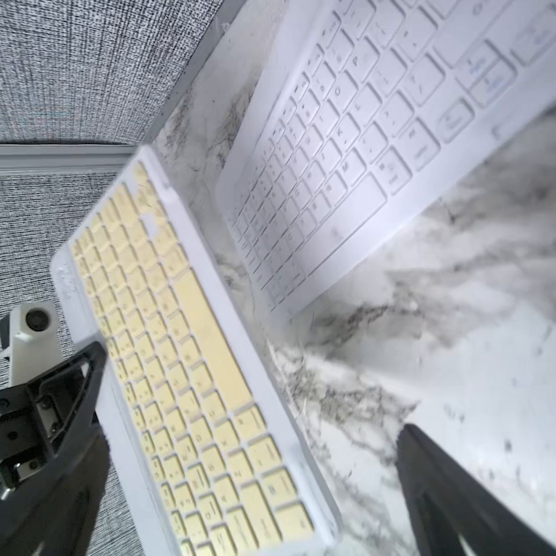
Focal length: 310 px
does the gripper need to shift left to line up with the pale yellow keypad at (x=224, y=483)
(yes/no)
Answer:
Yes
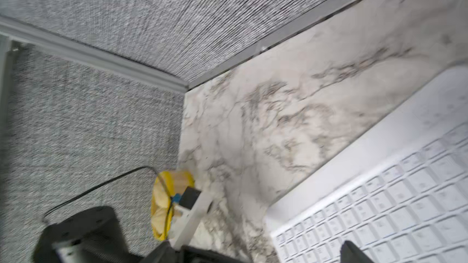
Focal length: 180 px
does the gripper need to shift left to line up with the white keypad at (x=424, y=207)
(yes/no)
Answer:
No
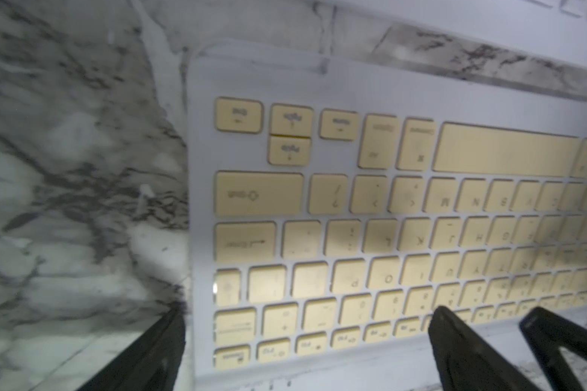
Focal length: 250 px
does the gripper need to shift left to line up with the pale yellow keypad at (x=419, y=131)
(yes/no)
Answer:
No
